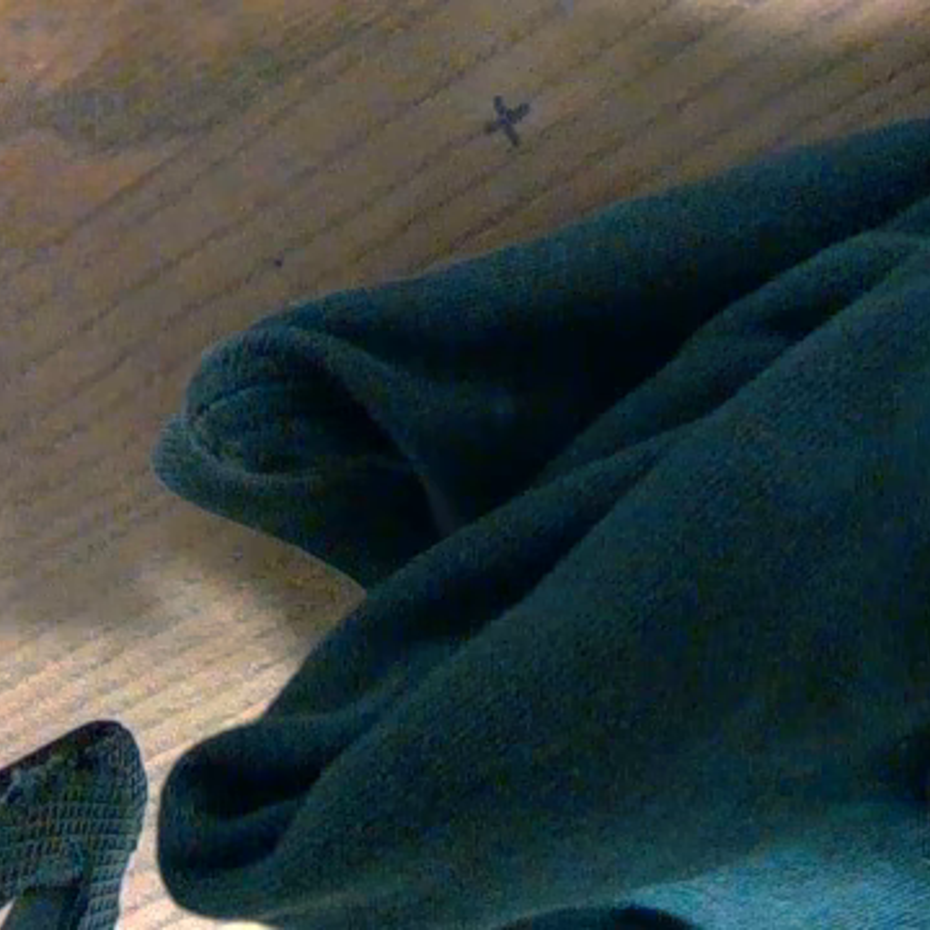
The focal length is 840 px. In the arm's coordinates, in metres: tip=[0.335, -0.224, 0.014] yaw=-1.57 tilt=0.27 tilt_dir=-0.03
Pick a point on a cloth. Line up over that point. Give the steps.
Cloth: at (846, 455)
Spot straight below the gripper: (528, 763)
Offset right in the picture ≈ 0.028 m
Offset up in the picture ≈ 0.038 m
Picture right, in the arm's axes = (cos(yaw), sin(yaw)) = (cos(-1.57), sin(-1.57)) = (0.001, -1.000)
Picture up, in the arm's axes = (-sin(yaw), cos(yaw)) = (1.000, 0.001)
Move = offset right × picture right + offset up × picture up = 0.028 × (0.001, -1.000) + 0.038 × (1.000, 0.001) = (0.038, -0.028) m
New position = tip + move = (0.335, -0.224) + (0.038, -0.028) = (0.373, -0.252) m
Distance to move = √(0.038² + (-0.028)²) = 0.047 m
Lined up before moving (within 0.02 m)? 0.047 ≥ 0.02, so no
